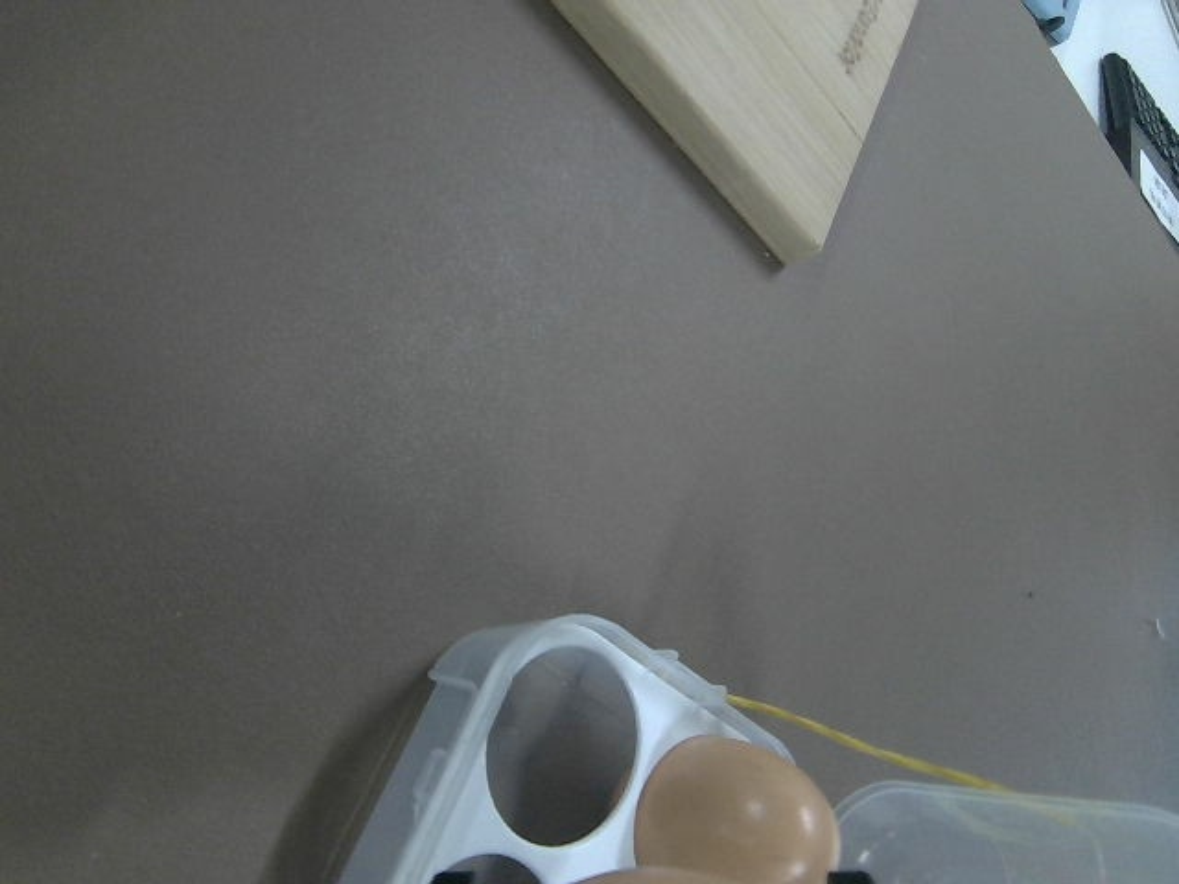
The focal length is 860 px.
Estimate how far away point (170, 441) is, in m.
0.181
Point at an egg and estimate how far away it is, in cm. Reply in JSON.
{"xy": [726, 809], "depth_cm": 19.3}
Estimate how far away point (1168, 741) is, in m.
0.461
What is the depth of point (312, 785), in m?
0.186
